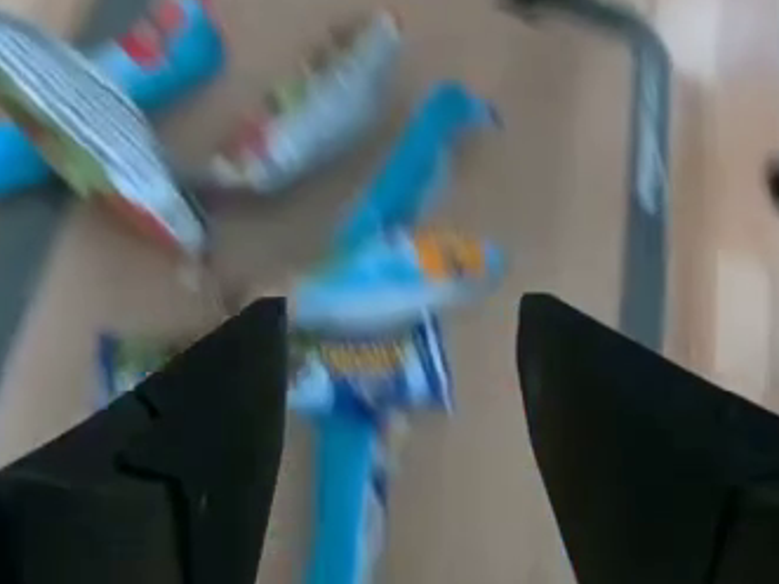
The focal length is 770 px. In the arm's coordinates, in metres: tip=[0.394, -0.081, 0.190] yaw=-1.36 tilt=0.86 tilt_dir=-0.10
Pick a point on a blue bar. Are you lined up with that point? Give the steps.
Blue bar: at (382, 279)
Where the gripper would land if lowered straight down: (190, 478)
Error right in the picture ≈ 0.059 m
Error up in the picture ≈ 0.070 m
Picture right, in the arm's axes = (cos(yaw), sin(yaw)) = (cos(-1.36), sin(-1.36)) = (0.209, -0.978)
Picture up, in the arm's axes = (-sin(yaw), cos(yaw)) = (0.978, 0.209)
Move = error right × picture right + error up × picture up = 0.059 × (0.209, -0.978) + 0.070 × (0.978, 0.209) = (0.081, -0.043) m
Target = tip + move = (0.394, -0.081) + (0.081, -0.043) = (0.475, -0.124) m
Distance to move = √(0.081² + (-0.043)²) = 0.092 m
Lined up (within 0.02 m)? 0.092 ≥ 0.02, so no
